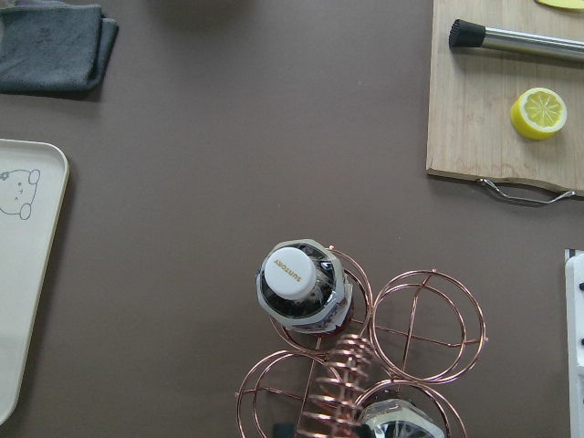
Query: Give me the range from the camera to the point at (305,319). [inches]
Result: 12.3in from the camera.
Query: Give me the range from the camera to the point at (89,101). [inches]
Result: 20.1in from the camera.
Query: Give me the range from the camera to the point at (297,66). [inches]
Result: 21.1in from the camera.
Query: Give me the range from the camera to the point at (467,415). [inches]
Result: 17.2in from the camera.
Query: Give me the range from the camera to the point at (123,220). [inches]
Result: 18.7in from the camera.
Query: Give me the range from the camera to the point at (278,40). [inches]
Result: 21.4in from the camera.
